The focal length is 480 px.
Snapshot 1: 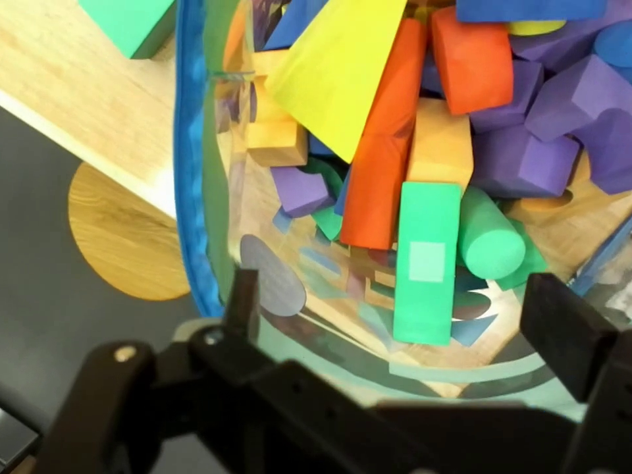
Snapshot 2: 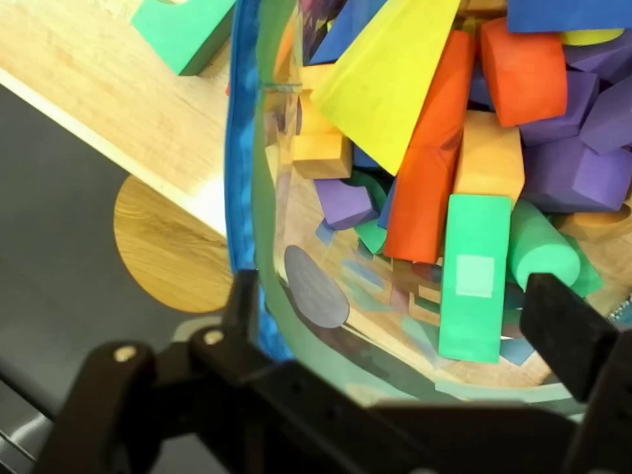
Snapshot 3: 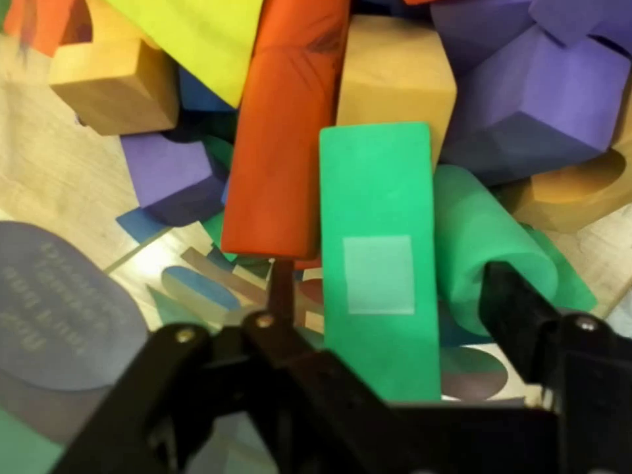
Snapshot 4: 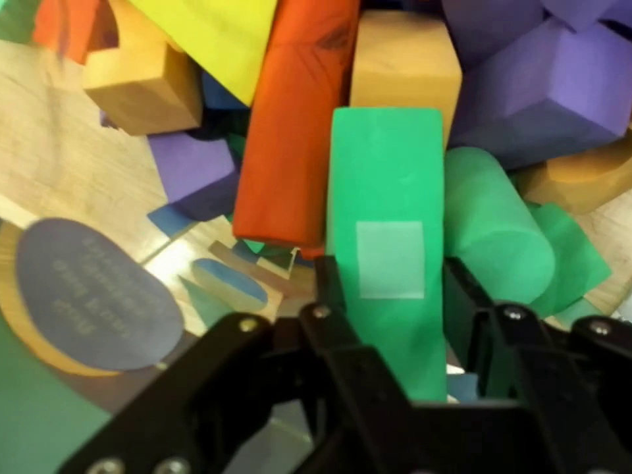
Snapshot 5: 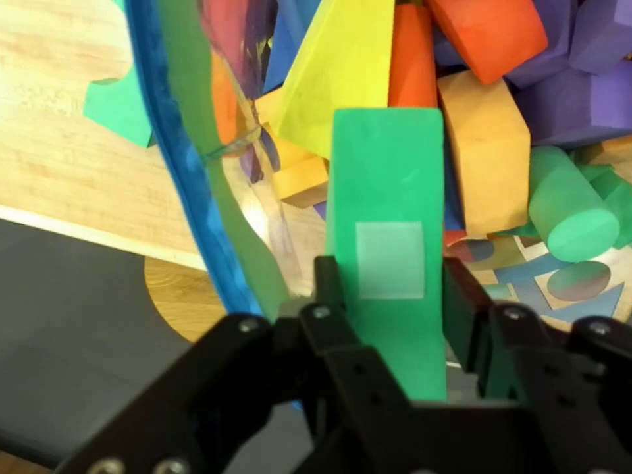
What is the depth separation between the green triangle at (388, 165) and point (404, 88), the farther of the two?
12.5 centimetres
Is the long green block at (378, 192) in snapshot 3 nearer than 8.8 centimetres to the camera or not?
no
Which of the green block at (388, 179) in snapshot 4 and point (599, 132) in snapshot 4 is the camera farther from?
point (599, 132) in snapshot 4
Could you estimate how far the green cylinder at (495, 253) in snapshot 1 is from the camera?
30.7 centimetres
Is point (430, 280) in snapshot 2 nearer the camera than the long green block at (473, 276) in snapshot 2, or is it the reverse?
the long green block at (473, 276) in snapshot 2
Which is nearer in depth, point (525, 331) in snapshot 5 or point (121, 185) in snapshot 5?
point (525, 331) in snapshot 5
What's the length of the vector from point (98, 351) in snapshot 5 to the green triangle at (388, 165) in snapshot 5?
217.8 centimetres
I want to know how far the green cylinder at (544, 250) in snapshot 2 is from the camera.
29.3 centimetres
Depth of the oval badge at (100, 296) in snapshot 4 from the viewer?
15.9 centimetres
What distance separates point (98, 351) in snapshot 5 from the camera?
204.7 centimetres
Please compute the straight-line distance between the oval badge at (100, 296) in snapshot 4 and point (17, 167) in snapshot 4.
31.1 centimetres
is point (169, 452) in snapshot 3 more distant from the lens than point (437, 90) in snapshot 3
no
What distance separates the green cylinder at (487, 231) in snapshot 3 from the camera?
16.5 centimetres
